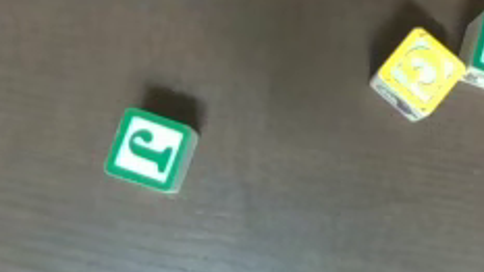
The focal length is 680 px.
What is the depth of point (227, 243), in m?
0.32
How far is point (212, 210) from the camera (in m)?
0.32
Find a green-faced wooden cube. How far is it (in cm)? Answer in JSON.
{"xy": [154, 146], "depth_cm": 29.1}
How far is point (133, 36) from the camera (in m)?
0.33
